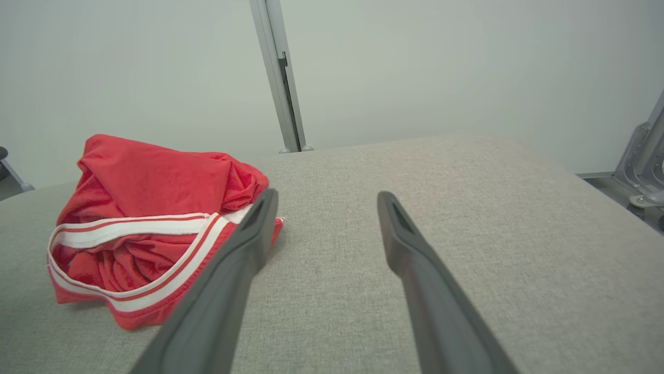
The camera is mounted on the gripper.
Q: How do the point at x=118, y=234 and the point at x=445, y=44 compare, which is closer to the camera?
A: point at x=118, y=234
Q: How do the point at x=237, y=115 and the point at x=496, y=264 compare, which is closer to the camera?
A: point at x=496, y=264
Q: How do the point at x=144, y=68 and the point at x=52, y=144 compare, which is closer to the camera?
A: point at x=144, y=68
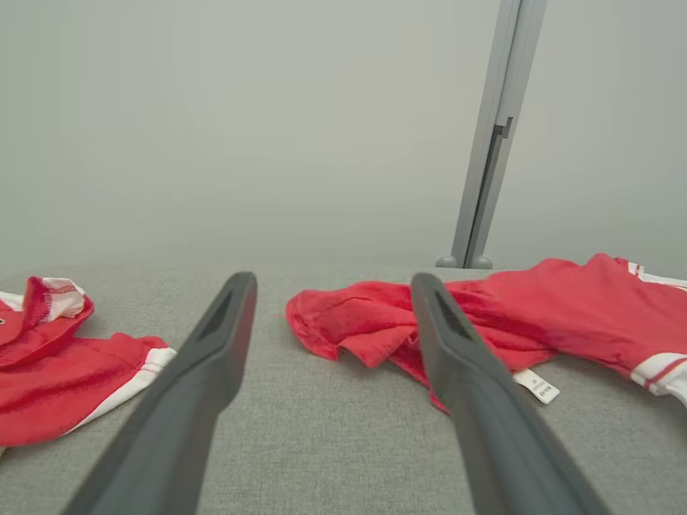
Q: How do the point at x=330, y=253 and the point at x=175, y=305 compare, which is closer to the camera?
A: point at x=175, y=305
Q: How do the point at x=336, y=390 and the point at x=655, y=253 compare, which is closer to the camera?
A: point at x=336, y=390
